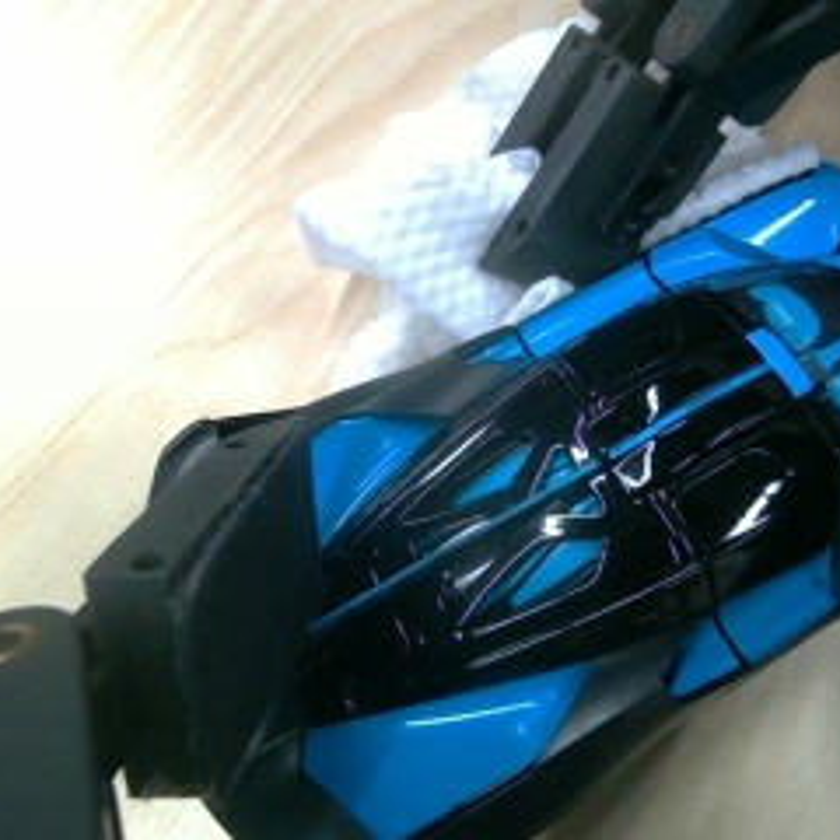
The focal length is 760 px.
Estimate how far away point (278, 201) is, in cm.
16.5
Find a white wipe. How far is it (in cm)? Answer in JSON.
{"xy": [397, 222], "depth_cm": 12.5}
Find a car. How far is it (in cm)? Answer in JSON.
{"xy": [512, 554], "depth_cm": 9.8}
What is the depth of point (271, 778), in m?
0.082
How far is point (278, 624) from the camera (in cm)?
7.6
